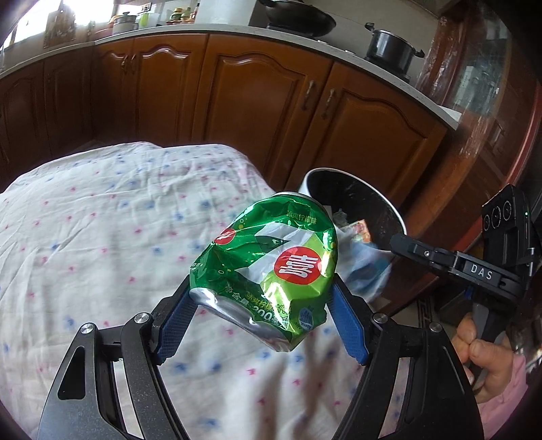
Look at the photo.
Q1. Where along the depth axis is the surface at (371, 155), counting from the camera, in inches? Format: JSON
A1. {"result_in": 25}

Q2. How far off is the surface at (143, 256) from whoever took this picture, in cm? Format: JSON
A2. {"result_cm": 18}

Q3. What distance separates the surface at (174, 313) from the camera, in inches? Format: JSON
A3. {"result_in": 3}

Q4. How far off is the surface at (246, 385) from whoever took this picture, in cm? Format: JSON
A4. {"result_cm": 12}

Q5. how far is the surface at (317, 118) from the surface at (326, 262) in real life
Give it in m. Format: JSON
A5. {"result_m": 0.65}

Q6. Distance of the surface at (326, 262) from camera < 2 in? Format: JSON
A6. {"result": false}

